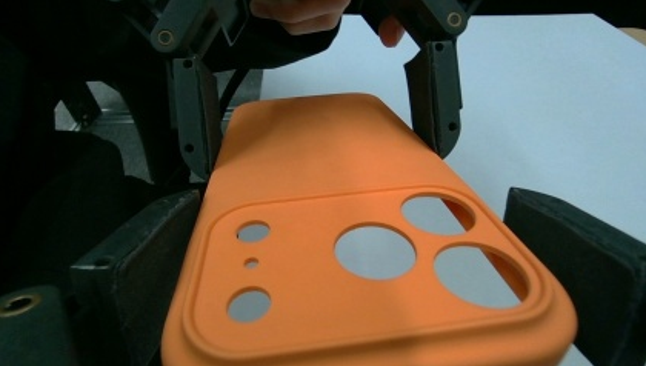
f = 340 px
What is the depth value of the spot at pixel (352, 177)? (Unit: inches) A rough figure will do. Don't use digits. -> Four inches
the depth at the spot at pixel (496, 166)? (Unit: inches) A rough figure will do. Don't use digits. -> Eleven inches
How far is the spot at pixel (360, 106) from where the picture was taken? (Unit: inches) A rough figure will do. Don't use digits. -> Six inches
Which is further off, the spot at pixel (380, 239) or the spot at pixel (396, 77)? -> The spot at pixel (396, 77)
